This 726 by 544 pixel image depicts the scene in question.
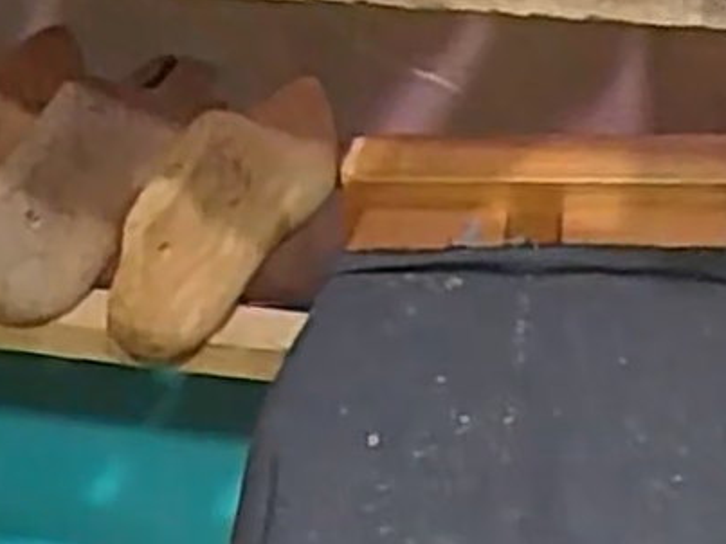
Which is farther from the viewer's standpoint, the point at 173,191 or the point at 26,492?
the point at 26,492

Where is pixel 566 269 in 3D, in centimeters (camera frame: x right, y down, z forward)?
(9.9, -0.1, 64.5)

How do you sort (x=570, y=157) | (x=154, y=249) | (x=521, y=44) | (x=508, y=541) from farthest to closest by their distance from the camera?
(x=521, y=44)
(x=570, y=157)
(x=154, y=249)
(x=508, y=541)

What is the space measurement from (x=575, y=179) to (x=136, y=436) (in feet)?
1.348

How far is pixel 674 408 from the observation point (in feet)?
1.860

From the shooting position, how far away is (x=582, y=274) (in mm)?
642

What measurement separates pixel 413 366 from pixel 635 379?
0.333ft

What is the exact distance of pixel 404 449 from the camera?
0.569m

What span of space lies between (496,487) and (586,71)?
0.455 metres

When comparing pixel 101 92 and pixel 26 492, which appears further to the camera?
pixel 26 492

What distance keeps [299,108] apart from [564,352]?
27.1cm

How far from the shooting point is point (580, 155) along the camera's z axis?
0.702 metres

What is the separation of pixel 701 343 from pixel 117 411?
22.11 inches

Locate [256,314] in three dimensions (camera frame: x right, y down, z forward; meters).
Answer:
(-0.053, 0.021, 0.676)

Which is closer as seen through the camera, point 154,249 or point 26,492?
point 154,249

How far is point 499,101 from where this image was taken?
3.148ft

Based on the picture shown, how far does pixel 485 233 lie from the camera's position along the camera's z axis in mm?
691

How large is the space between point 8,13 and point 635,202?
1.505ft

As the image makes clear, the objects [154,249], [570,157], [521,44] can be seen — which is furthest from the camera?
[521,44]

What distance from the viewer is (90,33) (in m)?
0.898

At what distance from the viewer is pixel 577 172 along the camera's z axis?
0.699m

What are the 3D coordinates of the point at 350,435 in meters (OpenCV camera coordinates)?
(-0.005, 0.071, 0.581)

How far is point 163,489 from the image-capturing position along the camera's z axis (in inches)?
35.67
